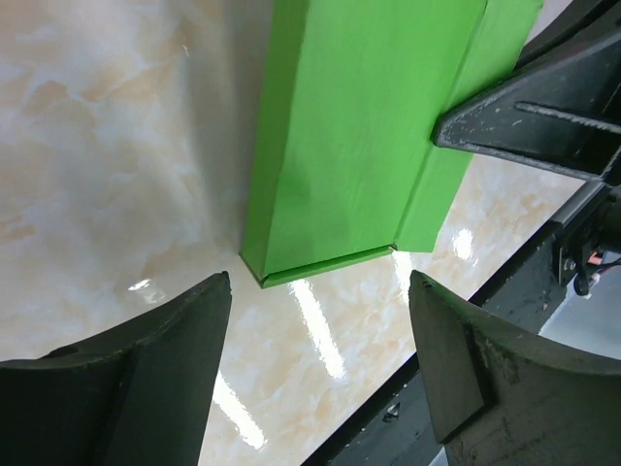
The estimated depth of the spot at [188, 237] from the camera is 16.2 cm.
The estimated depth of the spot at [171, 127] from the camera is 14.5 cm.
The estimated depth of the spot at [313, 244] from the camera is 16.4 cm.
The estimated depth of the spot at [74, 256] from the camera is 13.8 cm.
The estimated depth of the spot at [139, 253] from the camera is 15.1 cm.
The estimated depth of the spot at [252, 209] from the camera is 15.3 cm.
